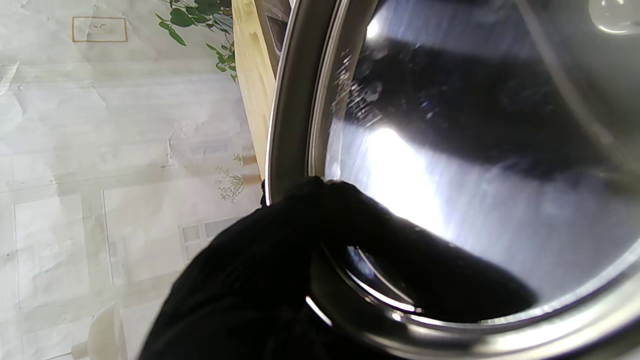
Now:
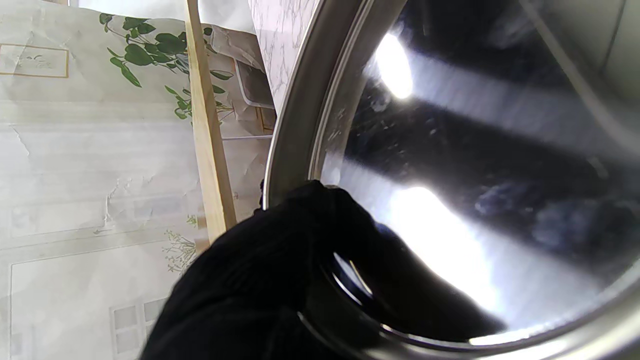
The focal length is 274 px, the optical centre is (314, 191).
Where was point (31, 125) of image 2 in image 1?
[104, 82]
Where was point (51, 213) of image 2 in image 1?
[128, 152]
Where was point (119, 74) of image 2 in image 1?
[168, 36]
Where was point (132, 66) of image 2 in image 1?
[177, 28]
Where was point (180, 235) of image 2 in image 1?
[229, 170]
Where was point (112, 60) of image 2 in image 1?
[160, 24]
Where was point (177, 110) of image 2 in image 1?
[218, 64]
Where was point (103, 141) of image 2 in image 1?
[161, 93]
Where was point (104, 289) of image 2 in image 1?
[173, 211]
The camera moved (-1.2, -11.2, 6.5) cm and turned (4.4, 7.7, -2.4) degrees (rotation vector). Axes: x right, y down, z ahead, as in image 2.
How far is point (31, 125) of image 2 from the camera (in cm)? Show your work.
Same point in image 1: (104, 82)
Lens distortion: small
Without the rotation = (104, 82) rotated by (-4.4, -7.7, 2.4) degrees = (51, 84)
Shift in y = 84 - 125 = -41 px
Pixels from centre = 84 - 191 = -107 px
Depth = (focal length * move down - pixels from centre * move ahead) / shift = (274 * (-11.2) - (-107) * 6.5) / (-41) = (-3068.8 - (-695.5)) / (-41) = -2373.3 / (-41) = 57.9 cm
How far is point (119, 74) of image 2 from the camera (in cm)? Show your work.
Same point in image 1: (168, 36)
Lens distortion: small
Without the rotation = (168, 36) rotated by (-4.4, -7.7, 2.4) degrees = (131, 44)
Shift in y = 44 - 74 = -30 px
Pixels from centre = 44 - 191 = -147 px
Depth = (focal length * move down - pixels from centre * move ahead) / shift = (274 * (-11.2) - (-147) * 6.5) / (-30) = (-3068.8 - (-955.5)) / (-30) = -2113.3 / (-30) = 70.4 cm
